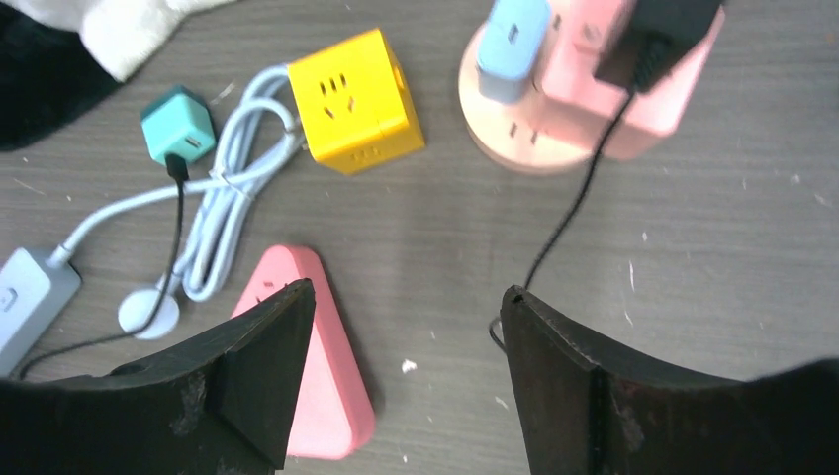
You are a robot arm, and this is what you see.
Operator: Which side of the teal charger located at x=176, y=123 needs a block so the yellow cube located at x=359, y=121 can't slide sideways into it, left or right, from the camera's view?
[1] left [2] right
Robot: 2
Operator: Turned a quarter turn counterclockwise, would the yellow cube located at x=359, y=121 sit above the white plug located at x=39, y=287 in the picture?
[1] no [2] yes
Robot: 2
Operator: From the viewpoint of someone looking back toward the camera, is the teal charger left of the white plug?
[1] yes [2] no
Robot: 1
